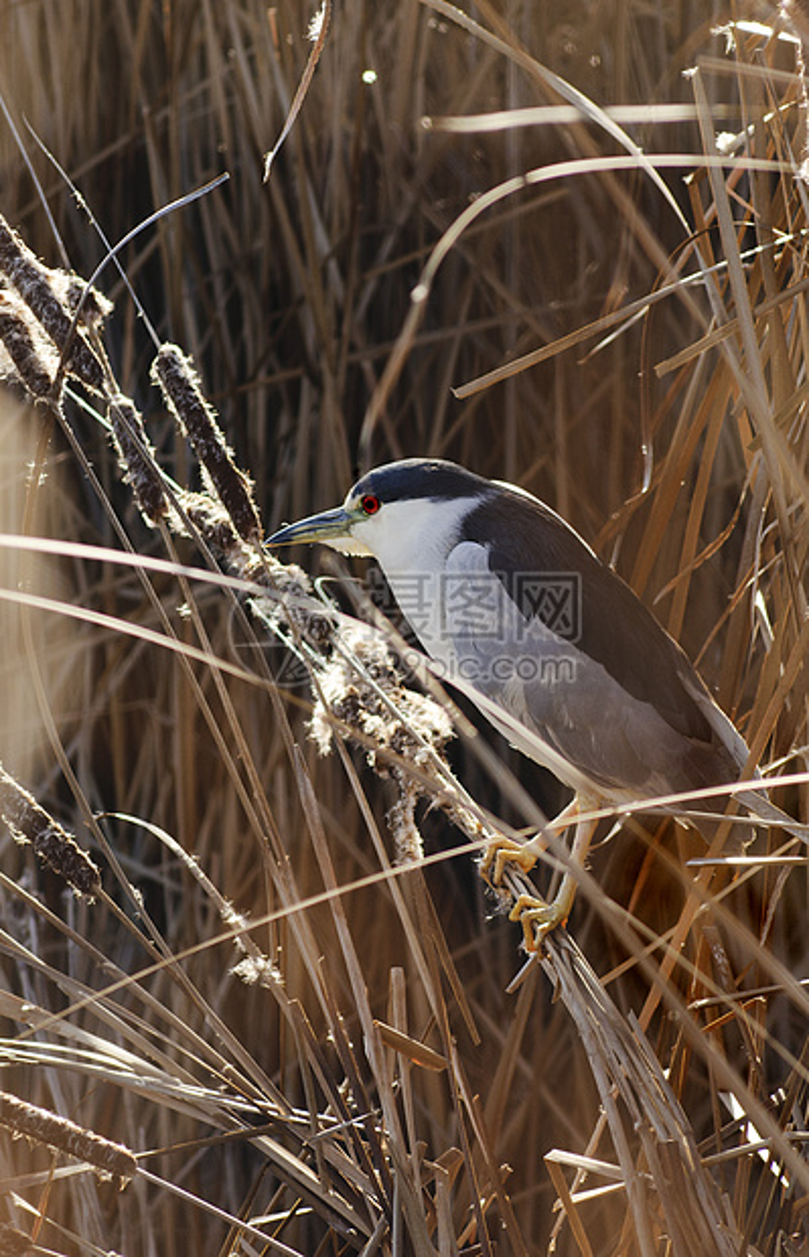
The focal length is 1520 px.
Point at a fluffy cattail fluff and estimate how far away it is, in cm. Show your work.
Position in the image: (205, 438)
Opposite edges: (161, 347), (256, 542)
Span in the image = √((256 - 161)² + (542 - 347)²) = 217 px
Actual span ≈ 17.5 cm
Distance from the camera = focal length × actual span / span in the image = 1520 × 17.5 / 217 = 122.6 cm
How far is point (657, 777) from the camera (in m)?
1.664
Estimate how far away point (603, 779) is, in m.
1.680
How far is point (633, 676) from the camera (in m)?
1.650
